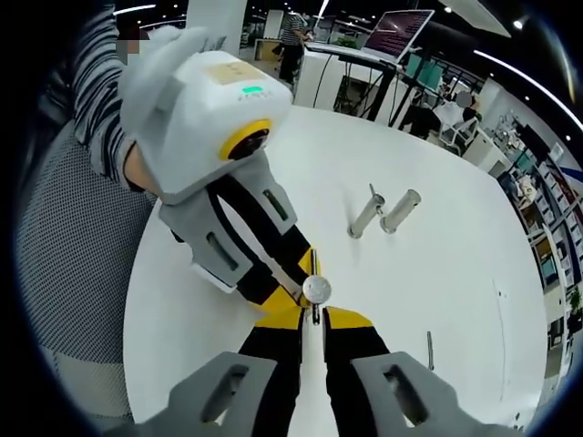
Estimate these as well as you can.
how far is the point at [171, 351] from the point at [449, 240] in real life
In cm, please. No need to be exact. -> 40
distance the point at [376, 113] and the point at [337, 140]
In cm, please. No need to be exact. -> 49
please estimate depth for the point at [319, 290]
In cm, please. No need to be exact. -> 12
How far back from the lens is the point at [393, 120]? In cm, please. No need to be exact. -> 155
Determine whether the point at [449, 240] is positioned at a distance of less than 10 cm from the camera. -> nope
